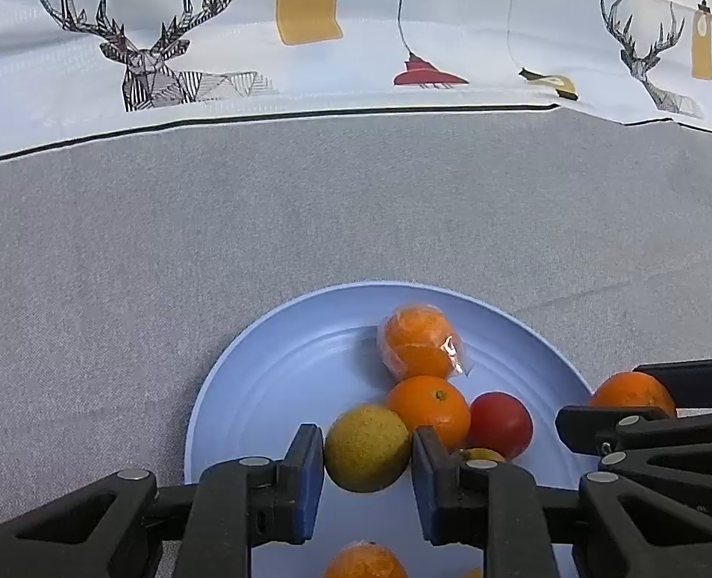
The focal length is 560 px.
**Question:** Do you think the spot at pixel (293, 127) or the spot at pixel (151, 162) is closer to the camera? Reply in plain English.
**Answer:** Going with the spot at pixel (151, 162).

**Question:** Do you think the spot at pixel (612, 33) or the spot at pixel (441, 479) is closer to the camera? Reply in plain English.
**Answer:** Going with the spot at pixel (441, 479).

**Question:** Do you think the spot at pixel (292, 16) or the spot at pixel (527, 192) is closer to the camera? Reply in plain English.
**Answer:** Going with the spot at pixel (527, 192).

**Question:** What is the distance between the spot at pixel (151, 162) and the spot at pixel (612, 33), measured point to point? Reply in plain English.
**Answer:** About 60 centimetres.

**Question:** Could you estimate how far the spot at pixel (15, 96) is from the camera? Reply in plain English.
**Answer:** Maybe 37 centimetres.

